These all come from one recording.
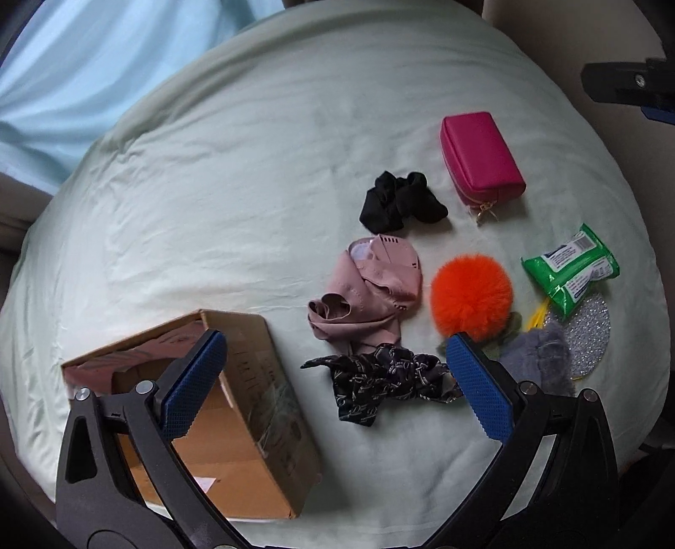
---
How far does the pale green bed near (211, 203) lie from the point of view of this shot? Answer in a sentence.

I'd estimate 0.282 m.

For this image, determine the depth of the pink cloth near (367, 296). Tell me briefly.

Estimated at 0.198 m.

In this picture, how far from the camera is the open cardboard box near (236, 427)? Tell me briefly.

About 0.214 m.

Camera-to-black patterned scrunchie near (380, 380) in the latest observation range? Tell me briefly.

Estimated at 0.172 m.

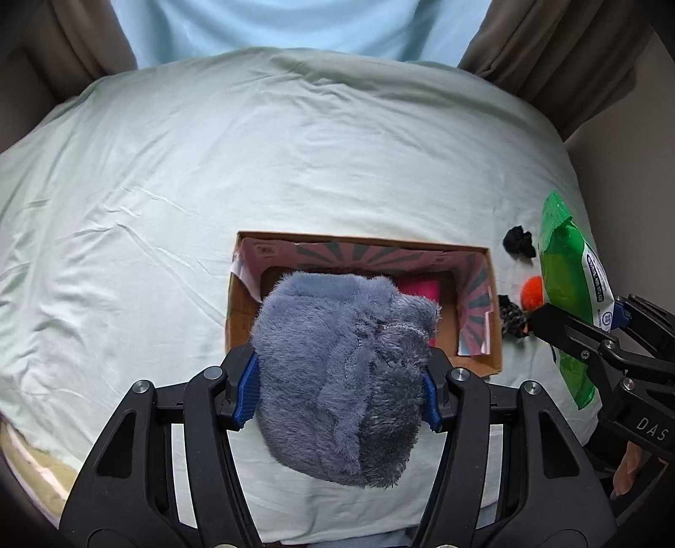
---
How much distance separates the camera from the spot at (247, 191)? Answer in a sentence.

The camera is 0.379 m from the spot at (247, 191).

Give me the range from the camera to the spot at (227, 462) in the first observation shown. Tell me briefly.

Approximately 0.202 m.

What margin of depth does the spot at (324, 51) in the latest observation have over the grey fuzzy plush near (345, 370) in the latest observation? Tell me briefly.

Looks like 0.387 m.

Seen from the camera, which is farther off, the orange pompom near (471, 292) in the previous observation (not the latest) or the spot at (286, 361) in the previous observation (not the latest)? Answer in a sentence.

That would be the spot at (286, 361) in the previous observation (not the latest).

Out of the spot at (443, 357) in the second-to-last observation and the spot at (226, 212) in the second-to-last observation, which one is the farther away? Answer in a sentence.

The spot at (226, 212) in the second-to-last observation, it's more distant.

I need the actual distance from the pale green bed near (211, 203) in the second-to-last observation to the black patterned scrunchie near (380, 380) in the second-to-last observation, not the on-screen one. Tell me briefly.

Around 0.263 m.

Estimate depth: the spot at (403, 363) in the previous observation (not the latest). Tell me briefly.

0.177 m or so.

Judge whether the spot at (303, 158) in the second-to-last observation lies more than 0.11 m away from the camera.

yes

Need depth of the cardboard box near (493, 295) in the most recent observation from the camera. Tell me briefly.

About 0.281 m from the camera.

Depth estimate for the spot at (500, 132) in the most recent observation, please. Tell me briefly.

Estimated at 0.497 m.

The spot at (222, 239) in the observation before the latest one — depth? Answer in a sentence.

I'd estimate 0.267 m.

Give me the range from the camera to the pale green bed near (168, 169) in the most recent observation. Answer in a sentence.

It's 0.373 m away.

